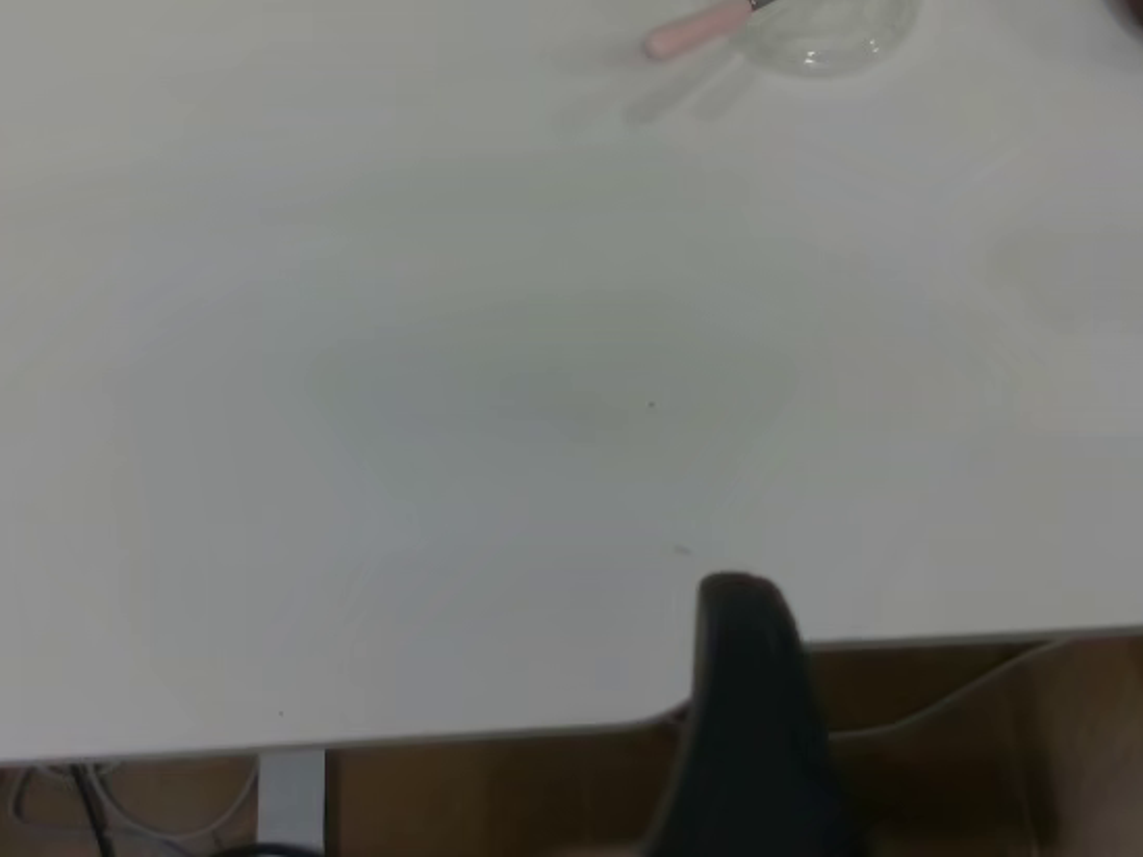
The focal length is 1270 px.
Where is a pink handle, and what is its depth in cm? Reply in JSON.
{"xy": [679, 36], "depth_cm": 56.2}
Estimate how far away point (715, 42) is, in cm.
56.2
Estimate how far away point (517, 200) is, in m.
0.535
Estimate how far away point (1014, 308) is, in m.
0.514
